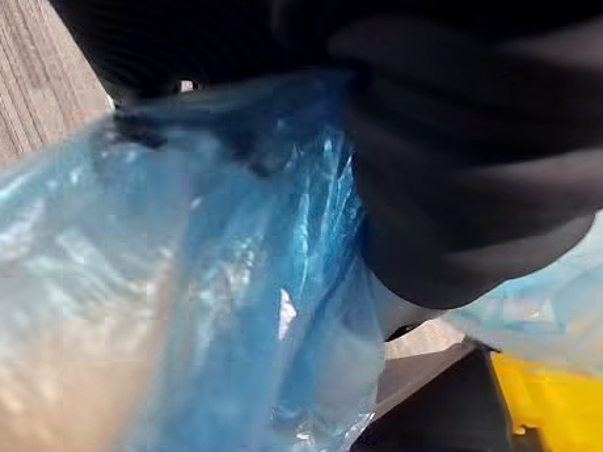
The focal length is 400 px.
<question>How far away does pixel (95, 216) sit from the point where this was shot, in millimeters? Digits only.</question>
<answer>84</answer>
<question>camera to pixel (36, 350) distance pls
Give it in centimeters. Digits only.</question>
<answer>7.4</answer>
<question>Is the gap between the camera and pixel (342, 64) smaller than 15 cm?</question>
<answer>yep</answer>
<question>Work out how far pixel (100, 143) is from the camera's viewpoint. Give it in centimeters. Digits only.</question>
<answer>9.2</answer>
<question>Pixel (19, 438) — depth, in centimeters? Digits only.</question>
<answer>7.1</answer>
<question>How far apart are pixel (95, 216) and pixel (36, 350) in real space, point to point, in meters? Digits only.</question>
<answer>0.027</answer>
